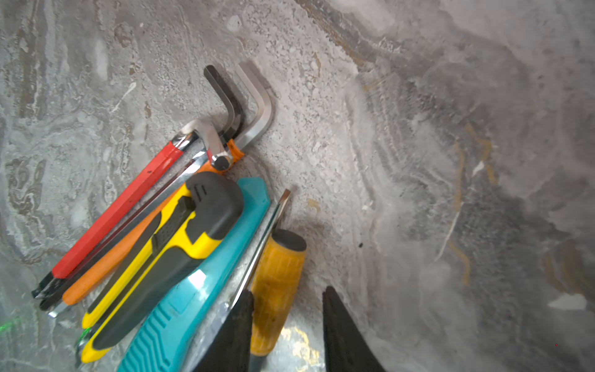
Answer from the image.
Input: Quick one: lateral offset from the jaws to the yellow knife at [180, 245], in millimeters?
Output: left by 48 millimeters
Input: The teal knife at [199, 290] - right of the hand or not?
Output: no
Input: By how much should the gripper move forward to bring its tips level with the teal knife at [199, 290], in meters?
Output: roughly 0.017 meters
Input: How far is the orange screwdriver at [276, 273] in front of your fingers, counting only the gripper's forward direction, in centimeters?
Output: roughly 0.7 centimeters
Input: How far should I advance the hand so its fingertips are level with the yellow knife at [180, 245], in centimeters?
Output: roughly 1.6 centimeters
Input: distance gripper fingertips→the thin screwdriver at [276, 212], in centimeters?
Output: roughly 4.3 centimeters
